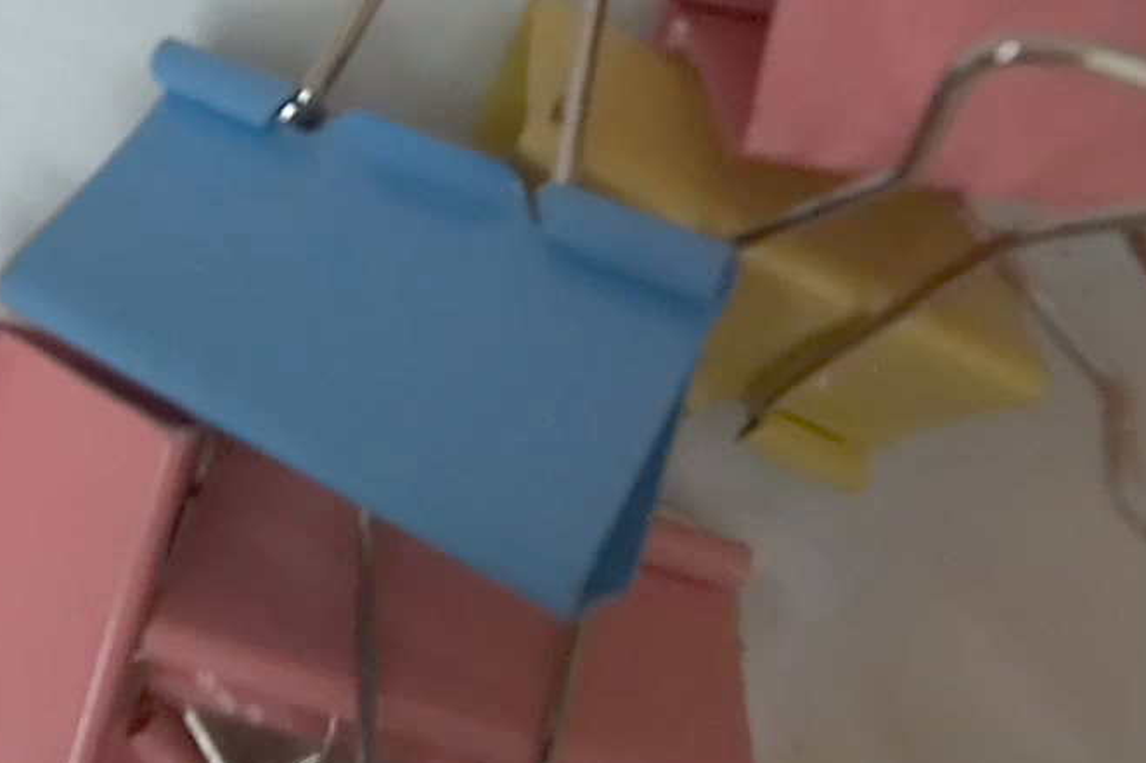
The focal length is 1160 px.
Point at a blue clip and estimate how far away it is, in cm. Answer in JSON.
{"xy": [328, 286], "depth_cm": 8.6}
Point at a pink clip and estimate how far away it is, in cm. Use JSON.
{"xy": [40, 480], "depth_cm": 9.0}
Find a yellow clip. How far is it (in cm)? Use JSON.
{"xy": [951, 365], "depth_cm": 9.8}
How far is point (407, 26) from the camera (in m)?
0.102
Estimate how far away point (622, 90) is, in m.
0.095
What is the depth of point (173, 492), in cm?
8.8
